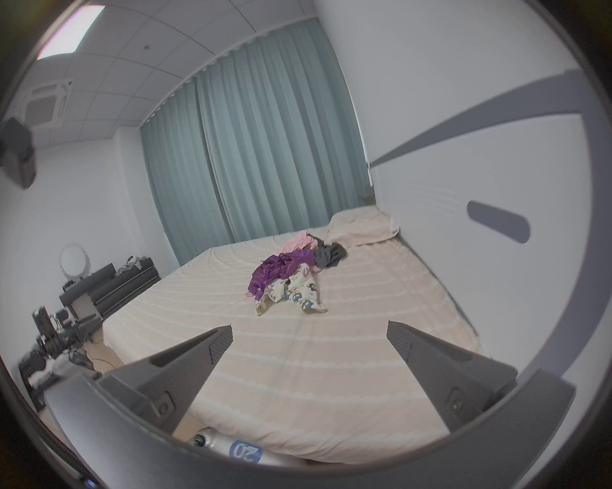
Query: Looking at this photo, what's the depth of the spot at pixel (312, 218) (m)?
Result: 1.78
Query: Estimate depth: the spot at pixel (309, 180). Use m.
Result: 1.64
Query: How far is the spot at pixel (385, 211) from me, looking through this camera (m)?
Result: 1.03
